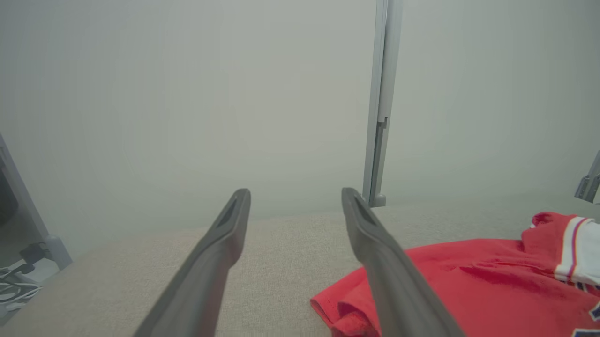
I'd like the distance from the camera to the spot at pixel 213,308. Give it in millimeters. Depth: 66 mm.
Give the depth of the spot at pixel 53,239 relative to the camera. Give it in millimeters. Somewhere near 651 mm.
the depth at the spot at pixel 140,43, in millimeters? It's 521 mm away.
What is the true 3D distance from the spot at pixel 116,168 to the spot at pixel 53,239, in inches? Approximately 12.6 in.
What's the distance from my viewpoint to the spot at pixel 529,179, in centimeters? I'd say 87.0 cm.
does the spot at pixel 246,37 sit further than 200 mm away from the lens yes
